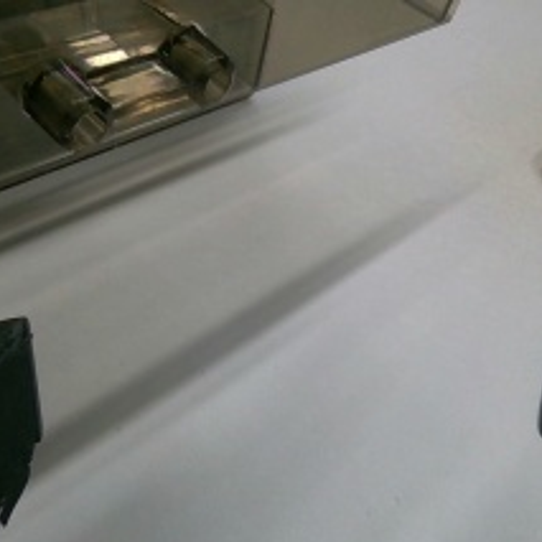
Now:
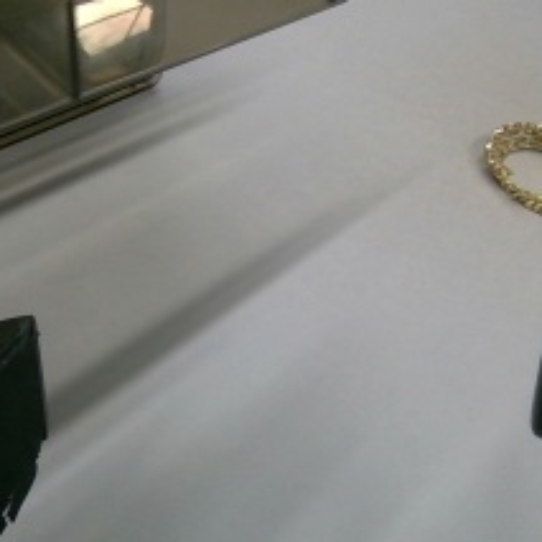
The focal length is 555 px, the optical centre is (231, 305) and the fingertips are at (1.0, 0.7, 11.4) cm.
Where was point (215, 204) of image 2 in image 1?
[310, 198]
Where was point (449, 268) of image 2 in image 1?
[519, 261]
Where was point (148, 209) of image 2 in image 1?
[255, 199]
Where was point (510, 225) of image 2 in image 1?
out of view
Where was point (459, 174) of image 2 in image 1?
[525, 181]
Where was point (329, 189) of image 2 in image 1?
[408, 190]
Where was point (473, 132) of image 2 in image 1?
[536, 145]
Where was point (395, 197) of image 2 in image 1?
[468, 199]
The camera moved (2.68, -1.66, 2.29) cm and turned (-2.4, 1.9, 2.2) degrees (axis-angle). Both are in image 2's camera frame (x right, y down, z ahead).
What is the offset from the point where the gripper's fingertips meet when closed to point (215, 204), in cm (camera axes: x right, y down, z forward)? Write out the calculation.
Match in image 1: (310, 198)
Lens distortion: small
Corrected for the turn = (310, 198) rotated by (2.4, -1.9, -2.2) degrees = (287, 172)
Parallax in x = 287 - 215 = 72 px
Pixels from centre = 287 - 231 = 56 px
Depth = (focal length * move right - pixels from centre * move ahead) / parallax = (555 * 2.68 - 56 * 2.29) / 72 = (1487.4 - 128.24) / 72 = 1359.16 / 72 = 18.9 cm
Right of the camera = (x - centre x) * depth / focal length = (215 - 231) * 18.9 / 555 = -0.5 cm
Down from the camera = (y - centre y) * depth / focal length = (204 - 305) * 18.9 / 555 = -3.4 cm
Offset = (right, down, depth) - fingertips = (-0.5, -3.4, 18.9) - (1.0, 0.7, 11.4) = (-1.5, -4.1, 7.5) cm
Between the fingers? no
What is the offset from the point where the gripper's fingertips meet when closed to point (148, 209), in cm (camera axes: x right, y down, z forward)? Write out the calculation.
Match in image 1: (255, 199)
Lens distortion: small
Corrected for the turn = (255, 199) rotated by (2.4, -1.9, -2.2) degrees = (232, 174)
Parallax in x = 232 - 148 = 84 px
Pixels from centre = 232 - 231 = 1 px
Depth = (focal length * move right - pixels from centre * move ahead) / parallax = (555 * 2.68 - 1 * 2.29) / 84 = (1487.4 - 2.29) / 84 = 1485.11 / 84 = 17.7 cm
Right of the camera = (x - centre x) * depth / focal length = (148 - 231) * 17.7 / 555 = -2.6 cm
Down from the camera = (y - centre y) * depth / focal length = (209 - 305) * 17.7 / 555 = -3.1 cm
Offset = (right, down, depth) - fingertips = (-2.6, -3.1, 17.7) - (1.0, 0.7, 11.4) = (-3.6, -3.8, 6.3) cm
Between the fingers? no
